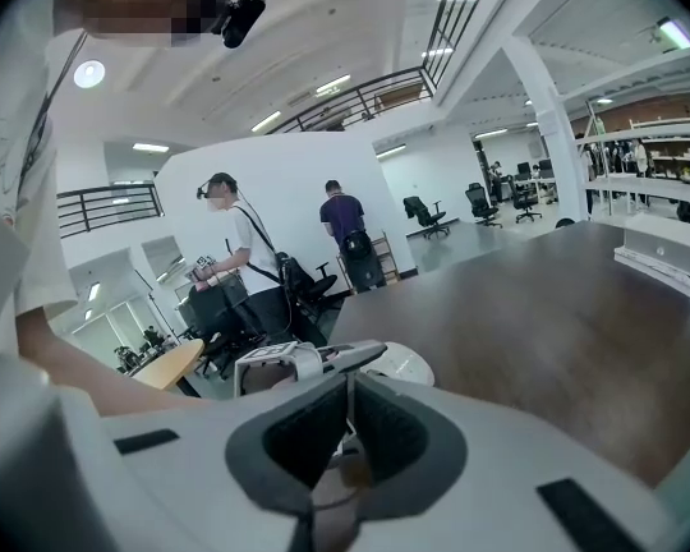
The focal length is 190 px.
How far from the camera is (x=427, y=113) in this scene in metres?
3.204

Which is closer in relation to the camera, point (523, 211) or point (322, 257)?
point (322, 257)

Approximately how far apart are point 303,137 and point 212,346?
3160mm

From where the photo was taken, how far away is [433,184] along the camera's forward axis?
15.367 feet

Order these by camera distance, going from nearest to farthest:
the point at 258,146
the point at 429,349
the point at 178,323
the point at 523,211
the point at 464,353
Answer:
the point at 464,353, the point at 429,349, the point at 258,146, the point at 178,323, the point at 523,211

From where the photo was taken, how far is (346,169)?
2.439 meters

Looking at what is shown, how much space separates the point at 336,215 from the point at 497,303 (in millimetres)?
1738

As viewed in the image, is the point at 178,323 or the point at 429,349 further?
the point at 178,323

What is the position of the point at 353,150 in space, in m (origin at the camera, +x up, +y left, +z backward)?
(1.701, -0.107, -2.356)

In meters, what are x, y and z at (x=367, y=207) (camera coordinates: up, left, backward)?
(0.932, -0.302, -2.542)

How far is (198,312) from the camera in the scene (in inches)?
97.40

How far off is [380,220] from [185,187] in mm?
3563

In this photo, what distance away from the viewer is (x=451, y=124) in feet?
13.397

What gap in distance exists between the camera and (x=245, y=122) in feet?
19.066

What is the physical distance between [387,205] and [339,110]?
324.0cm

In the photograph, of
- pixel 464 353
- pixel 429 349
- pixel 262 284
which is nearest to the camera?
pixel 464 353

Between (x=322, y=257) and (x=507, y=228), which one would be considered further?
(x=507, y=228)

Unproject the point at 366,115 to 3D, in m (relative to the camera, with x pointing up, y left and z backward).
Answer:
(3.640, -0.463, -3.661)

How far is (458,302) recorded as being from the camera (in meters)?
0.484

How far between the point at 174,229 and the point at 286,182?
275.5 centimetres

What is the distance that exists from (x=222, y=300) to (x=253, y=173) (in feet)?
6.398

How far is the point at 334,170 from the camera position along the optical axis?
8.098ft

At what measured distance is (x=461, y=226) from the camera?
176.72 inches
